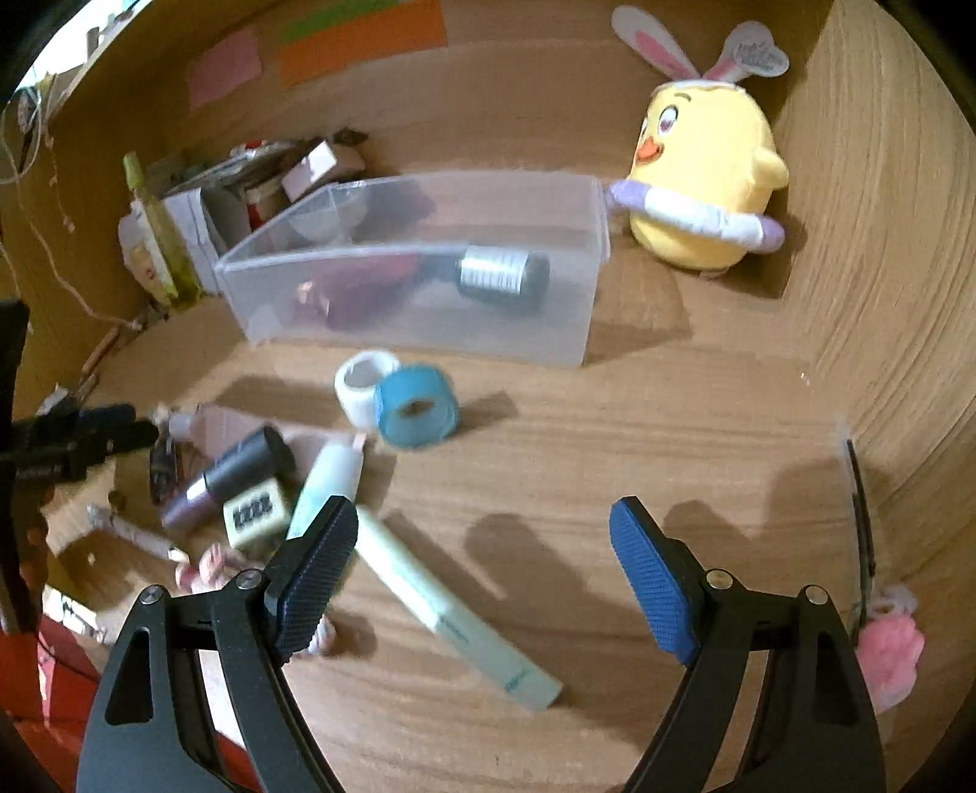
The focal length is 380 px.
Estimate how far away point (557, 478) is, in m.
0.17
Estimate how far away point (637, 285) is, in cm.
27.1
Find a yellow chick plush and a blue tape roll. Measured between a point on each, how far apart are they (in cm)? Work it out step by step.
Yellow chick plush: pixel (709, 166), depth: about 19.1 cm
Blue tape roll: pixel (418, 411), depth: about 17.3 cm
Difference across the image: about 25.8 cm
Depth difference = 19.1 - 17.3 = 1.8 cm
Distance = sqrt(difference across the image^2 + depth difference^2) = sqrt(25.8^2 + 1.8^2) = 25.9 cm
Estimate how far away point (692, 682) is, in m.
0.04
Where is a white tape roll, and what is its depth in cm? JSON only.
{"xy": [357, 378], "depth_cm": 19.6}
